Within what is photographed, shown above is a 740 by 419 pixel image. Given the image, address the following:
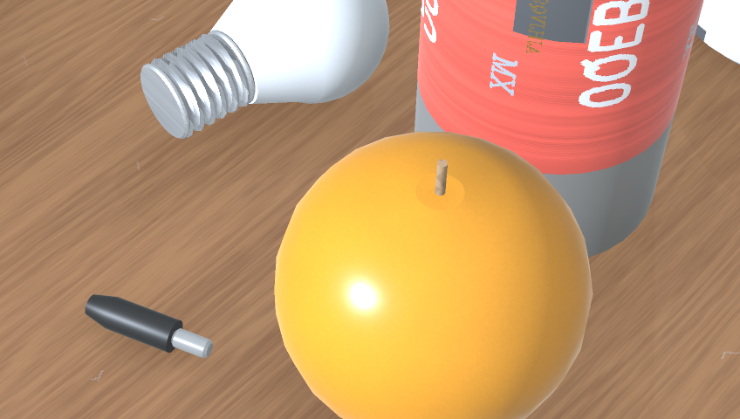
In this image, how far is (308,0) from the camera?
0.43 metres

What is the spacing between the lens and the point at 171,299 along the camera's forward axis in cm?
41.1

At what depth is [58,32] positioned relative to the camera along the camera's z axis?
1.587ft

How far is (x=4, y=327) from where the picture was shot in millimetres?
404

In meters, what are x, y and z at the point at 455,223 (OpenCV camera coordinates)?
(0.020, 0.003, 0.335)

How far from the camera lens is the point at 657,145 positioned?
40.4cm

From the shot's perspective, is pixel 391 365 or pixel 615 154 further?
pixel 615 154

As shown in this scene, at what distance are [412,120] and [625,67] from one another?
10.9 cm

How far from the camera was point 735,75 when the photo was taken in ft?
1.56

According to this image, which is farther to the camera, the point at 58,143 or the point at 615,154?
the point at 58,143

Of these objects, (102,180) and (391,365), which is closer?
(391,365)

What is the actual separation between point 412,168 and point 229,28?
0.359ft

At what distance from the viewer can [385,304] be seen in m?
0.33

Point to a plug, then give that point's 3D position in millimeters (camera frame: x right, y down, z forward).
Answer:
[145, 325], at (-62, 32, 394)

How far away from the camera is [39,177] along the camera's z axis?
0.44m

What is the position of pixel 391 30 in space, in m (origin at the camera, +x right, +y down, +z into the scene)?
(0.007, -0.061, 0.487)

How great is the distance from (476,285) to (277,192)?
0.12m

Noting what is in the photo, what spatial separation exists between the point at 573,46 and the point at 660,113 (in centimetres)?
4.8
